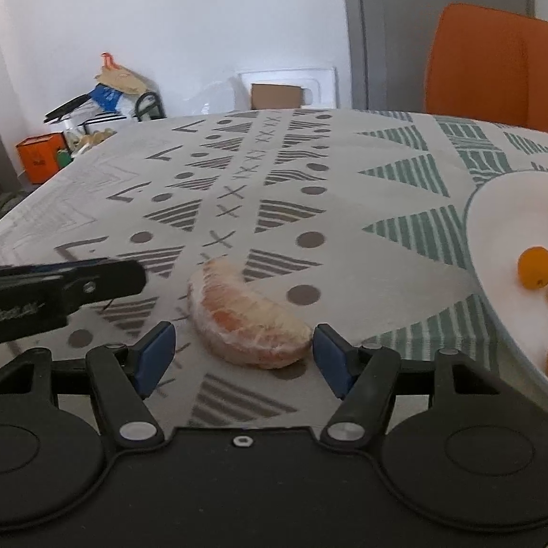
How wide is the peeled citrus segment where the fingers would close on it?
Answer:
Somewhere near 3.8 centimetres.
